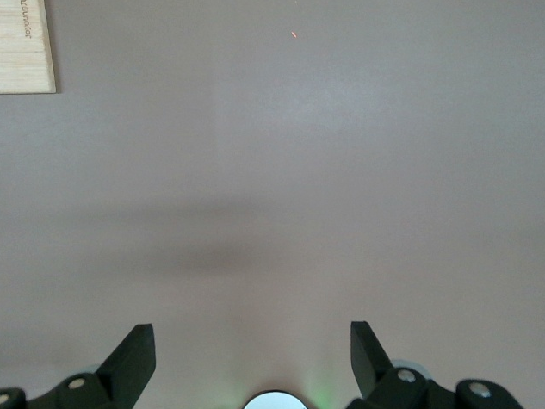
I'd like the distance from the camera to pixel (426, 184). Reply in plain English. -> By my estimate, pixel (426, 184) is 24 inches from the camera.
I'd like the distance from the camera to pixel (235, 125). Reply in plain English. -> By my estimate, pixel (235, 125) is 23 inches from the camera.
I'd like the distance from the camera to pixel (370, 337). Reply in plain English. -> By my estimate, pixel (370, 337) is 5 inches from the camera.
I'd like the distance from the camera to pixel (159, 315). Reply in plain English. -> By my estimate, pixel (159, 315) is 26 inches from the camera.
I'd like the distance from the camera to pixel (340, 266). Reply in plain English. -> By my estimate, pixel (340, 266) is 25 inches from the camera.
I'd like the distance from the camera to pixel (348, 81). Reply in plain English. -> By my estimate, pixel (348, 81) is 23 inches from the camera.
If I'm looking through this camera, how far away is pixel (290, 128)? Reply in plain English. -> Measured from the camera, pixel (290, 128) is 23 inches away.
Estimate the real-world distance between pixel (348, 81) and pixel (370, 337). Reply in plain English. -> From pixel (348, 81) to pixel (370, 337) it is 21 inches.
